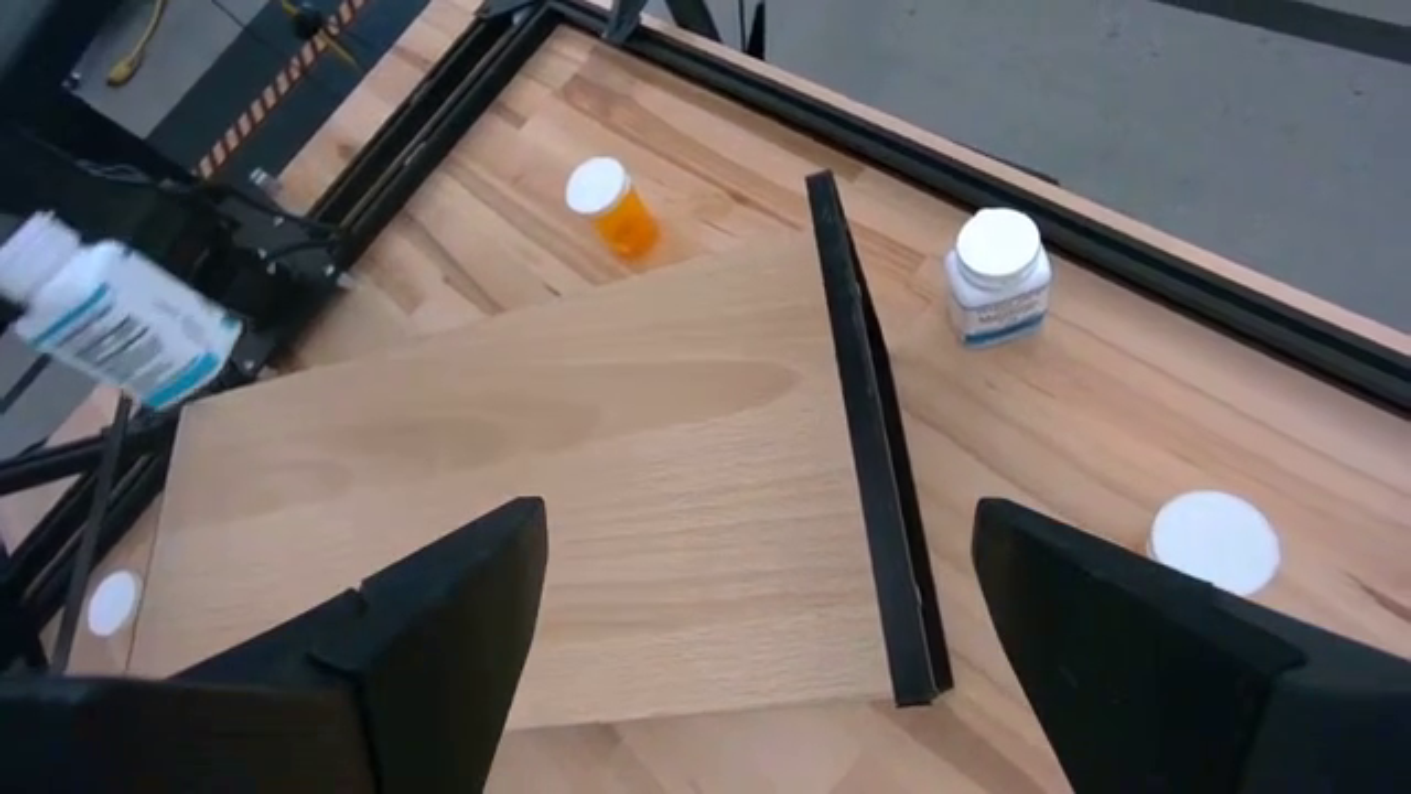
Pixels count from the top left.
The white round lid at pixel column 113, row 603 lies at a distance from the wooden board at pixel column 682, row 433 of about 48.2 centimeters.
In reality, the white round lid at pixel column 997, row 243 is 3.9 centimeters wide.
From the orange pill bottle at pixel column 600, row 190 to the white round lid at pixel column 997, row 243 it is 25.9 centimeters.
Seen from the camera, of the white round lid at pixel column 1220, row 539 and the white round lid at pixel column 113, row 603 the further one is the white round lid at pixel column 113, row 603.
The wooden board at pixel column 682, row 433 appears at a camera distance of 30.7 centimeters.
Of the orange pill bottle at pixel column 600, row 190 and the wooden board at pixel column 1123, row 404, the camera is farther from the orange pill bottle.
